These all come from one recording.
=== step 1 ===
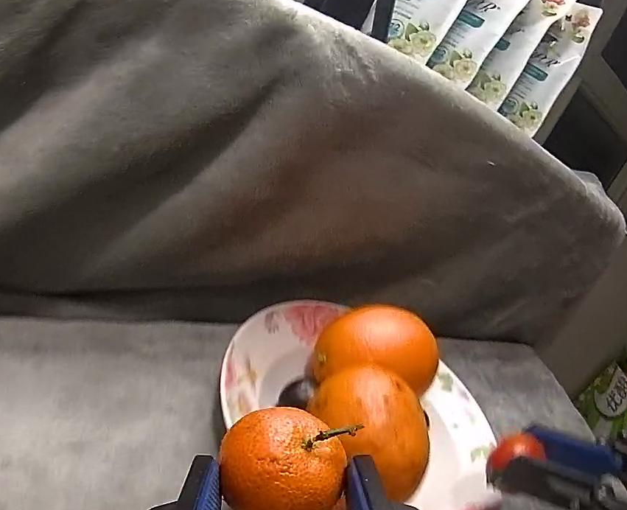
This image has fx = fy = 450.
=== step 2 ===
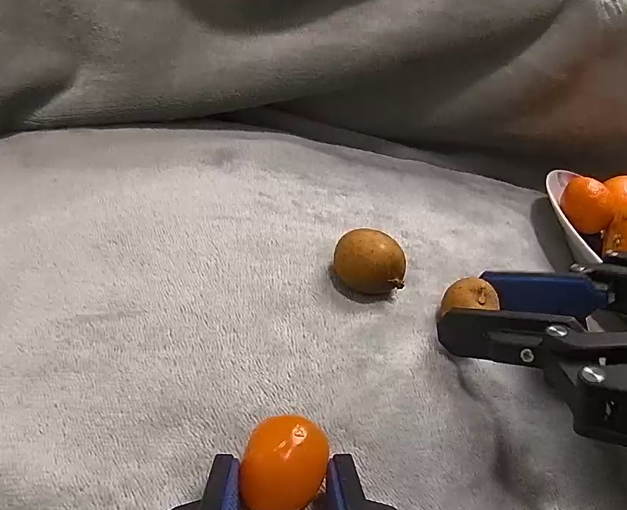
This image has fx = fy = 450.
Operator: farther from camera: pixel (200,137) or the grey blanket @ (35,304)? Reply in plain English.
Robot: In this photo, of pixel (200,137) and the grey blanket @ (35,304), the more distant one is pixel (200,137).
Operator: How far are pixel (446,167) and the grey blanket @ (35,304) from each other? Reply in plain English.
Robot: The actual distance between pixel (446,167) and the grey blanket @ (35,304) is close to 27.4 cm.
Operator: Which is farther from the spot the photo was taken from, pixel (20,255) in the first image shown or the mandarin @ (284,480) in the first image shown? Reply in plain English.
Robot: Of pixel (20,255) in the first image shown and the mandarin @ (284,480) in the first image shown, the more remote from the camera is pixel (20,255) in the first image shown.
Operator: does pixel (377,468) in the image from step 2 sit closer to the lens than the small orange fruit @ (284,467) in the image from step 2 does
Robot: no
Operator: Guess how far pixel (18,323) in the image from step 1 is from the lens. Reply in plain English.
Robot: The estimated depth of pixel (18,323) in the image from step 1 from the camera is 20.8 cm.
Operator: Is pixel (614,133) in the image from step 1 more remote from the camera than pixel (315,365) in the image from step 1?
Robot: yes
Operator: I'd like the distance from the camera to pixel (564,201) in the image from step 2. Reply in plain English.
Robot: The distance between the camera and pixel (564,201) in the image from step 2 comes out to 26.0 cm.
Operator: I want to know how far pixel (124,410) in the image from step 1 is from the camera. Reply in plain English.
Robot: From the lens, pixel (124,410) in the image from step 1 is about 19.7 cm away.
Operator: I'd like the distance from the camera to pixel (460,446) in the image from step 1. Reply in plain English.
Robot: The camera is separated from pixel (460,446) in the image from step 1 by 25.8 cm.
